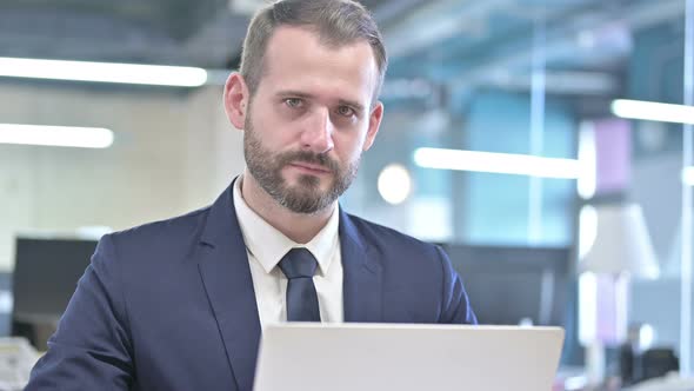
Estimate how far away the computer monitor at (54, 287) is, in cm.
334.6
